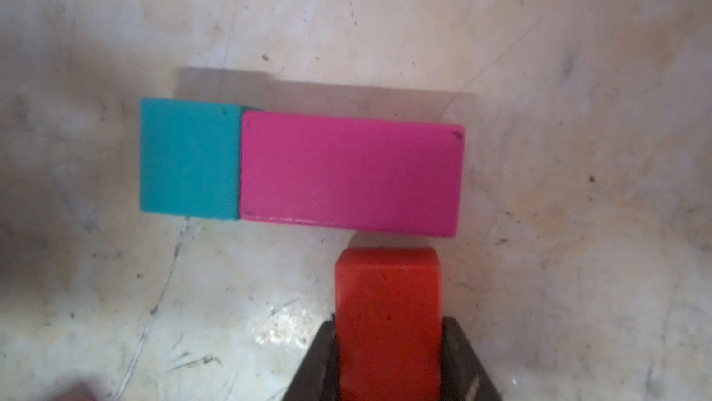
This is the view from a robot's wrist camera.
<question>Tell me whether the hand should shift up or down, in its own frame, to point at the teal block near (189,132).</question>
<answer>up</answer>
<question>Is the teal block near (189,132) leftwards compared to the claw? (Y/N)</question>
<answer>Y</answer>
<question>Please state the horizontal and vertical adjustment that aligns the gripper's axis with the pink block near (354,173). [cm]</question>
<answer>left by 0.9 centimetres, up by 5.1 centimetres</answer>
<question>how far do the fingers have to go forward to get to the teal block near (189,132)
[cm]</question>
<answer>1.6 centimetres</answer>
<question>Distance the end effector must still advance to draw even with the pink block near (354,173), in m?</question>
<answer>0.010 metres</answer>
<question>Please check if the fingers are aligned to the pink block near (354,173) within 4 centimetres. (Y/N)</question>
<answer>N</answer>
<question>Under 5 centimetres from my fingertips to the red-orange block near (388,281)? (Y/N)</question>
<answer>Y</answer>
